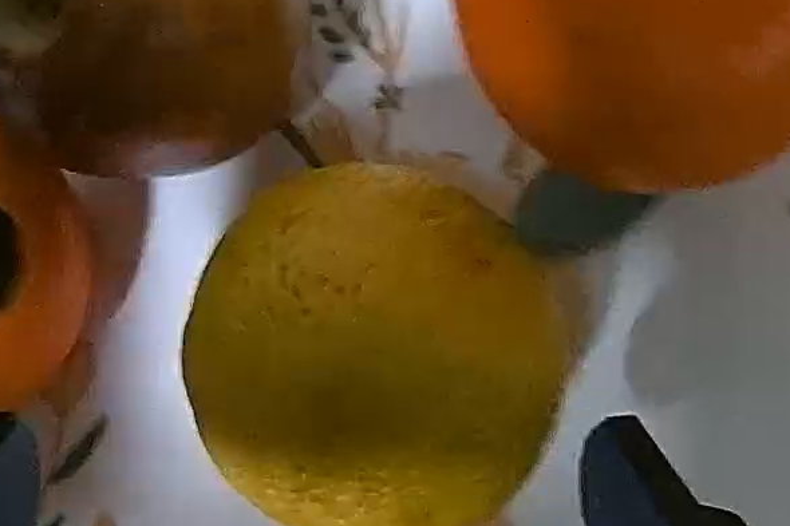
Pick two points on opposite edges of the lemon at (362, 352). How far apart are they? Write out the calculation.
Physical span ≈ 5.7 cm
Endpoints: (202, 276), (544, 439)
Span in pixels = √((544 - 202)² + (439 - 276)²) = 379 px
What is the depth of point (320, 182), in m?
0.128
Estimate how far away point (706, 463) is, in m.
0.130
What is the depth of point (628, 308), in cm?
13.8
